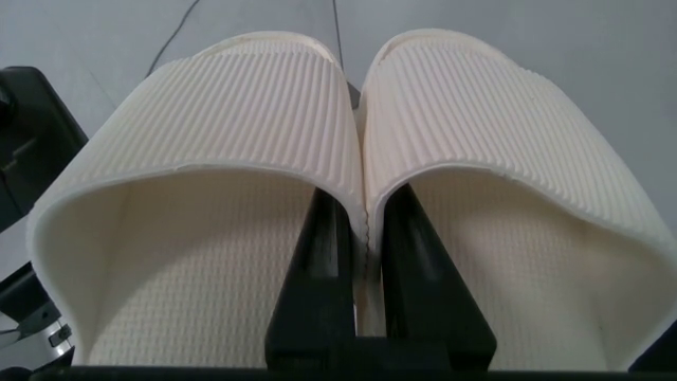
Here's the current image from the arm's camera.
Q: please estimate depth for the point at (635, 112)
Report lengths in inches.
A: roughly 13.8 inches
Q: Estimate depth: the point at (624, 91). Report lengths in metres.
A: roughly 0.358 metres
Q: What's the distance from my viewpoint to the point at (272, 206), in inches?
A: roughly 5.2 inches
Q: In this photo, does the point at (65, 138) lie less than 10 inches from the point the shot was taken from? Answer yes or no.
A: no
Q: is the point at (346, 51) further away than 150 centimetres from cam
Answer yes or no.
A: no
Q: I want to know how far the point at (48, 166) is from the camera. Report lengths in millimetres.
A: roughly 385 millimetres
